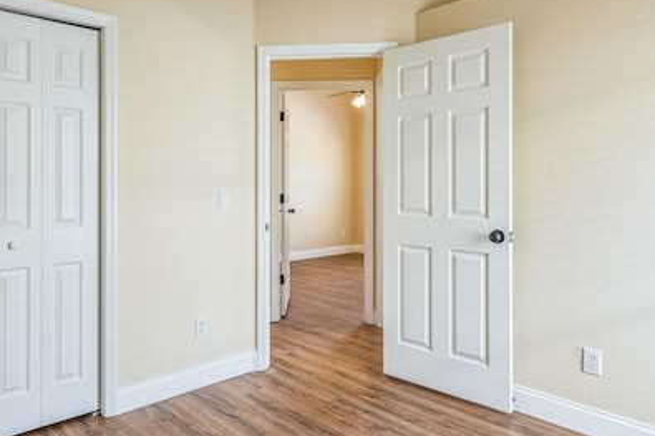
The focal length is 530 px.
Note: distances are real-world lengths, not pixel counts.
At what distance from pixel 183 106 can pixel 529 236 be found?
204 cm

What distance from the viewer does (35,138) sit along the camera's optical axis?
2.43 m

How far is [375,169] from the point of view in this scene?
183 inches

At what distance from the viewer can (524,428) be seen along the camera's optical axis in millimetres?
2830

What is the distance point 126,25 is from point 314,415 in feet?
7.56

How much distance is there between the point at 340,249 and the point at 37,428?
638 cm

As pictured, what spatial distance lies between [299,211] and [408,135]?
4956mm

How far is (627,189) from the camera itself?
8.55ft

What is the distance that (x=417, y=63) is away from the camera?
3.16 meters

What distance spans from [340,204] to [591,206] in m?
6.08

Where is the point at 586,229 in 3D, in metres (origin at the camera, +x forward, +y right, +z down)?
(2.75, 1.26, 0.05)

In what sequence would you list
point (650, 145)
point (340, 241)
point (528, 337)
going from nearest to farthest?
point (650, 145), point (528, 337), point (340, 241)

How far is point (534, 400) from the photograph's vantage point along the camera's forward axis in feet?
9.68

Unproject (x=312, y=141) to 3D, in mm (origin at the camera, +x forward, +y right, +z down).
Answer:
(8216, -254, -1202)

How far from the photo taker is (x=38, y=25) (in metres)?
2.39

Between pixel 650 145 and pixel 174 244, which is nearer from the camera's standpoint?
pixel 650 145

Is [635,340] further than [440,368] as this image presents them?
No

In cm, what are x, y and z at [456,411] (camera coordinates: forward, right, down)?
(300, 68, 103)

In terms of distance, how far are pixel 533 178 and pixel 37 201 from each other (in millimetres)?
2533

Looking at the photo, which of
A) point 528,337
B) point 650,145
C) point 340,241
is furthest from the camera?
point 340,241

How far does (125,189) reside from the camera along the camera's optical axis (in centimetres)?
275

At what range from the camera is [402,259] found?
3358mm

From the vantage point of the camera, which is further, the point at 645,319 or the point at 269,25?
the point at 269,25
